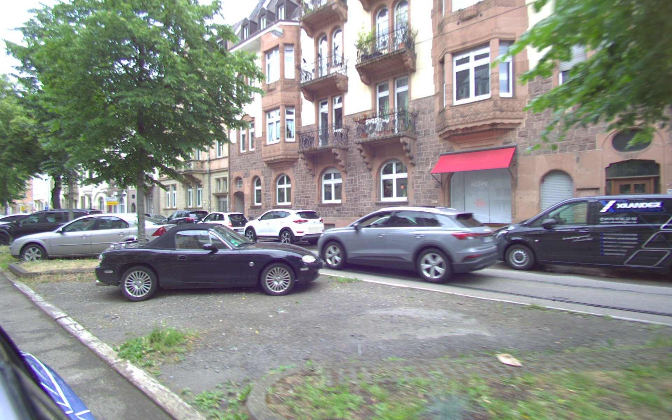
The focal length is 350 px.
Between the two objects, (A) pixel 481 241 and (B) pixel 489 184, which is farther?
(B) pixel 489 184

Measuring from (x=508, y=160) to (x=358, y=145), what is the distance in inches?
265

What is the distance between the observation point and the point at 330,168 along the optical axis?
19.6 meters

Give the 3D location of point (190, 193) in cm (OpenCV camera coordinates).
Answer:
(-1195, -127, 2975)

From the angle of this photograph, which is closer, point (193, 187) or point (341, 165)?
point (341, 165)

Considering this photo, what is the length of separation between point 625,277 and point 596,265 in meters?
0.54

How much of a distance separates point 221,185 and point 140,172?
711 inches

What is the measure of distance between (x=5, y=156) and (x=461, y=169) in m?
22.0

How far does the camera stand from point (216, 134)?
31.0 feet

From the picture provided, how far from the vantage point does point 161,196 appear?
33313mm

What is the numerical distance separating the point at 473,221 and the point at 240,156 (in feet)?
66.9

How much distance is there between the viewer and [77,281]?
24.1ft

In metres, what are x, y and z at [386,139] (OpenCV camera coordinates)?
(2.56, -3.10, 16.00)

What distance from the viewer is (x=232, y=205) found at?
2564 centimetres

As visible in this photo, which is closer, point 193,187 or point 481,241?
point 481,241

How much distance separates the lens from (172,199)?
106ft

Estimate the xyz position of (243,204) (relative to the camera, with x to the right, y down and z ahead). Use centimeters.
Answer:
(-658, -34, 2641)

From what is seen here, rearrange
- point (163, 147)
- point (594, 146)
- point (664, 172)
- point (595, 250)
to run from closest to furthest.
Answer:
point (595, 250) < point (163, 147) < point (594, 146) < point (664, 172)

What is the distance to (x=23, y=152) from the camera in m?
18.6

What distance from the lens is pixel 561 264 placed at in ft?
27.7

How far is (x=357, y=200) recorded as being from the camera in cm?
1805

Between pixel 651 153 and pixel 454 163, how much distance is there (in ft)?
19.3

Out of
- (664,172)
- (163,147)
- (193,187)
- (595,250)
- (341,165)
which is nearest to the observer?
(595,250)
